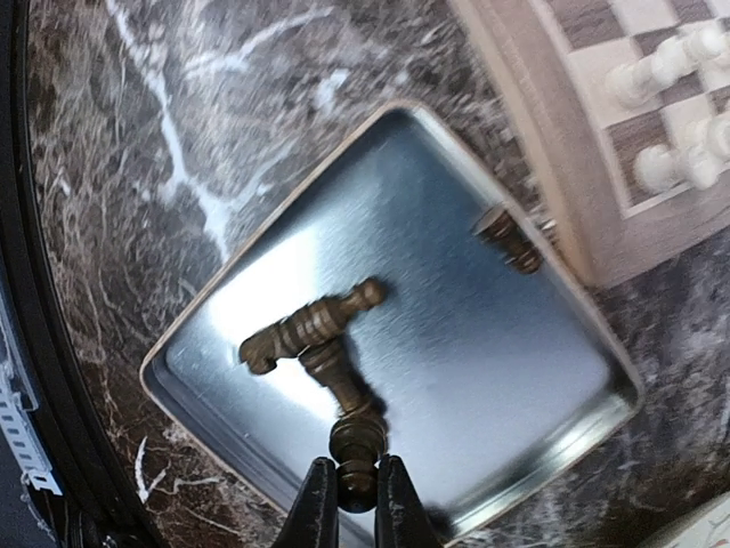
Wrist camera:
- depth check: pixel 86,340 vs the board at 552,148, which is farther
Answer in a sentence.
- Pixel 86,340 sits farther back.
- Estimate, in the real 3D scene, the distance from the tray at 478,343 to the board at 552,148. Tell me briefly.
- About 8.1 centimetres, straight-line.
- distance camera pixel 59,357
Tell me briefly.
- Around 18.0 centimetres.
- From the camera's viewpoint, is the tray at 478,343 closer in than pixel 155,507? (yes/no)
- Yes
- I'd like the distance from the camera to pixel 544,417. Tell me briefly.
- Close to 15.7 centimetres.
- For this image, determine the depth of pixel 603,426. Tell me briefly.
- Maybe 14.7 centimetres.
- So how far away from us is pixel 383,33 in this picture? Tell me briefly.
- Somewhere near 13.7 centimetres.
